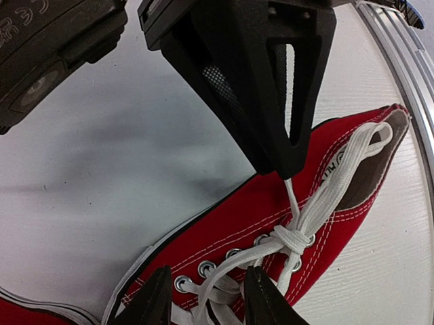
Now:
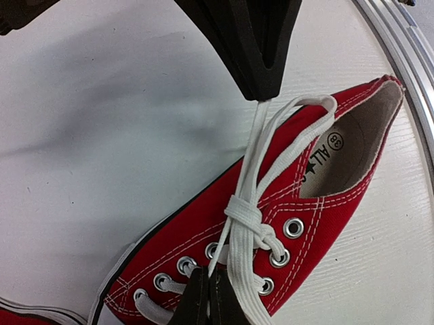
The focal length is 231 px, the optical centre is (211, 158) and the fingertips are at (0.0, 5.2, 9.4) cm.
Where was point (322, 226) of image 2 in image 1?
[331, 238]
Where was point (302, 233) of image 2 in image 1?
[314, 243]
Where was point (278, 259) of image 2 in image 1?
[293, 265]
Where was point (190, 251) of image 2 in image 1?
[211, 256]
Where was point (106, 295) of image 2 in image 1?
[124, 295]
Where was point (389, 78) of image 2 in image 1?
[398, 106]
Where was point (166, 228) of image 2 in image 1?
[187, 234]
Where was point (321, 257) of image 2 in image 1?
[327, 266]
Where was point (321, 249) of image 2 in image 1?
[328, 258]
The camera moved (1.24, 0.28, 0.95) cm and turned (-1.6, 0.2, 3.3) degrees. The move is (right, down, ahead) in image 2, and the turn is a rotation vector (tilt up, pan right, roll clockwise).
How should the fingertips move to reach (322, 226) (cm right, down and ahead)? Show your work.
In image 1: (331, 238)
Lens distortion: too large to triangulate
Depth ≈ 9.6 cm
Right of the camera ≈ 5.2 cm
Down from the camera ≈ 3.2 cm
From the fingertips = (right, down, depth) - fingertips = (5.2, 3.2, 9.6) - (0.0, 5.2, 9.4) = (5.2, -2.0, 0.2) cm
Would closing now pinch that exact spot? no
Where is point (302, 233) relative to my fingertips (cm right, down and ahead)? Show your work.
In image 1: (314, 243)
Lens distortion: too large to triangulate
Depth ≈ 9.7 cm
Right of the camera ≈ 4.2 cm
Down from the camera ≈ 3.5 cm
From the fingertips = (right, down, depth) - fingertips = (4.2, 3.5, 9.7) - (0.0, 5.2, 9.4) = (4.2, -1.7, 0.3) cm
Would closing now pinch that exact spot? maybe
